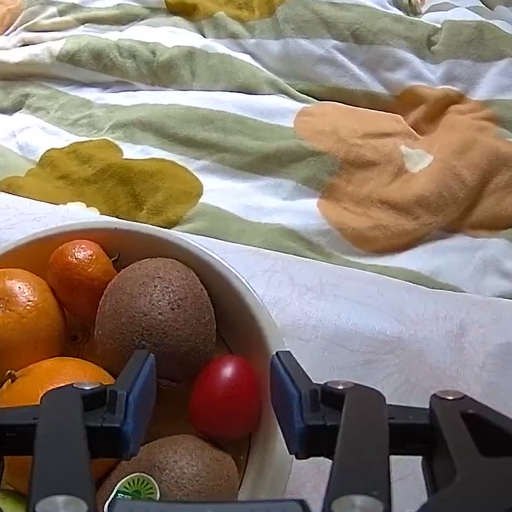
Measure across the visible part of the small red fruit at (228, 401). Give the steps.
Actual span ≈ 3.0 cm
Endpoints: (193, 384), (260, 417)
Span in the image = √((260 - 193)² + (417 - 384)²) = 75 px
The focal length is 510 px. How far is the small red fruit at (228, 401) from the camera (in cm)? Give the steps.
Distance from the camera = focal length × actual span / span in the image = 510 × 3.0 / 75 = 20.4 cm
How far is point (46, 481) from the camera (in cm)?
6.4
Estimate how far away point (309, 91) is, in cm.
62.5
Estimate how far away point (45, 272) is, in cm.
25.6
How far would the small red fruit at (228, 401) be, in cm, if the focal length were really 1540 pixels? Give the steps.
Distance from the camera = focal length × actual span / span in the image = 1540 × 3.0 / 75 = 61.6 cm
